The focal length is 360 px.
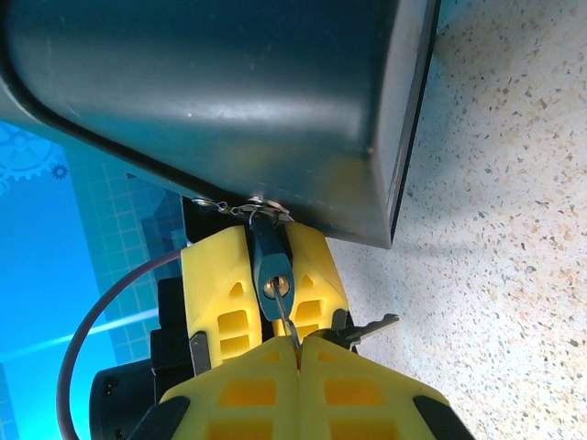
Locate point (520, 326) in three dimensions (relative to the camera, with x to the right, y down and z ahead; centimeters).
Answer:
(12.2, 5.6, 19.2)

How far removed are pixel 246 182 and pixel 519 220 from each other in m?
0.15

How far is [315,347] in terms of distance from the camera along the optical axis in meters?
0.08

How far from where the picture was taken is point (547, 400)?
0.19m

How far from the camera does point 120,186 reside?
0.74 metres

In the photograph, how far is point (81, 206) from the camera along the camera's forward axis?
0.72 meters

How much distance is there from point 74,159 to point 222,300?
2.500 ft

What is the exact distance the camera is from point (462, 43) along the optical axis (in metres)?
0.18

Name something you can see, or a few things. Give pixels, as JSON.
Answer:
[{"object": "key", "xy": [371, 327]}]

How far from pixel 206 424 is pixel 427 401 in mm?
37

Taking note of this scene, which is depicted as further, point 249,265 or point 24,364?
point 24,364

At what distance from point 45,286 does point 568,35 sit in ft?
2.75

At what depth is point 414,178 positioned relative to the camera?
25.7 centimetres

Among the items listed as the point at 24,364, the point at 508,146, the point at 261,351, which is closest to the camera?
the point at 261,351

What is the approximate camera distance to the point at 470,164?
7.86 inches

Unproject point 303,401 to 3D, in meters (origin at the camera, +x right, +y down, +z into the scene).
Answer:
(0.001, 0.031, 0.062)

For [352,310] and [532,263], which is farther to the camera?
[352,310]

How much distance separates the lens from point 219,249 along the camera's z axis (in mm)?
123
